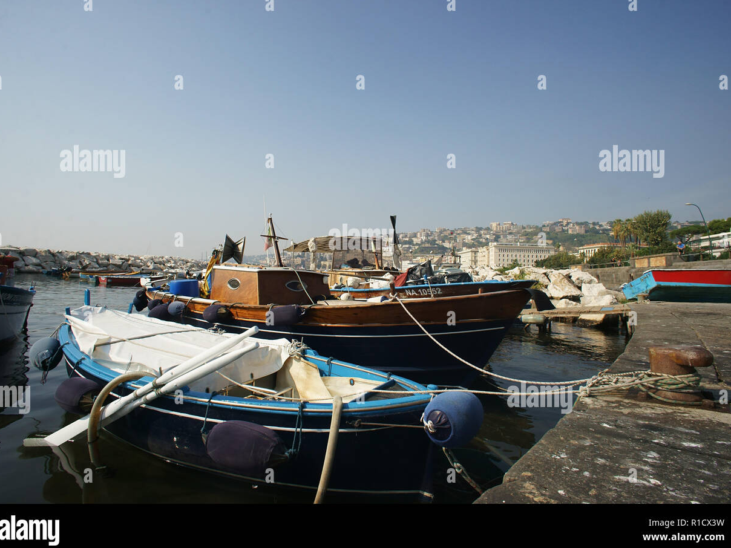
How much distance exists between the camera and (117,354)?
236 inches

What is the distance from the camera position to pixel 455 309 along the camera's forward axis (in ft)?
26.9

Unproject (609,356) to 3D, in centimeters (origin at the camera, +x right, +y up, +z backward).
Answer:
(853, -290, -1287)

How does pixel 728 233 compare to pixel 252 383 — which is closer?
pixel 252 383

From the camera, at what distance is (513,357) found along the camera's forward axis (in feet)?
43.0

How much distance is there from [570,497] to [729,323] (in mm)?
9630

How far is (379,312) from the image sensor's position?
8456mm

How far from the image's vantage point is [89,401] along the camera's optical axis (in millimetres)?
5228

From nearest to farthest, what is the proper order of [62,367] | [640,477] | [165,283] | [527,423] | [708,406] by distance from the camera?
[640,477] → [708,406] → [527,423] → [62,367] → [165,283]

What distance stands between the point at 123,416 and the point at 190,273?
841 inches

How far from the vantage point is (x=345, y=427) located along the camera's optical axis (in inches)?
161

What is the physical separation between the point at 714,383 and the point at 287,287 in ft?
28.3

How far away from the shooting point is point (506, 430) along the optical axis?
23.7 feet

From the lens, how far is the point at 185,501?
179 inches

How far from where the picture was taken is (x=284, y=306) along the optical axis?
886 cm

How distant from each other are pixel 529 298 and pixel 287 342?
5.42m

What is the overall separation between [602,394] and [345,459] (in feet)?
9.67

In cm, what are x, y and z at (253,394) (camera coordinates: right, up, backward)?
(-179, -192, -580)

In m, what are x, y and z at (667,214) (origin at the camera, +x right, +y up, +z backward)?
(48.30, 9.54, -58.64)

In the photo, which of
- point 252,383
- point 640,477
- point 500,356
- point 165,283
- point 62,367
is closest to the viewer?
point 640,477

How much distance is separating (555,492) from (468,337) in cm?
636

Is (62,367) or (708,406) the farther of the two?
(62,367)

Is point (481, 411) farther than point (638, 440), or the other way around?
point (481, 411)
